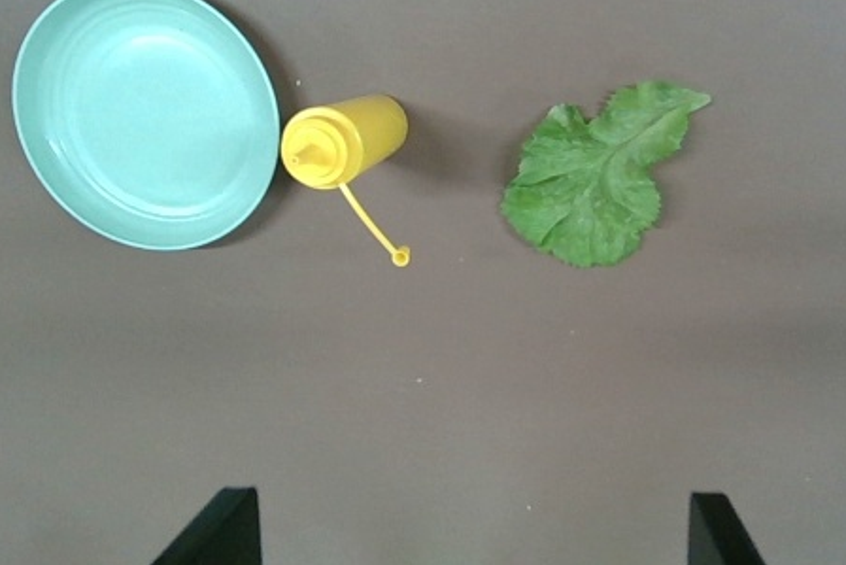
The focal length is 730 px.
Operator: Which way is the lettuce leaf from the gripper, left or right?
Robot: right
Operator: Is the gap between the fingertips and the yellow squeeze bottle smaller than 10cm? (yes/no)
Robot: no
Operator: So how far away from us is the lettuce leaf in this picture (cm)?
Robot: 54.5
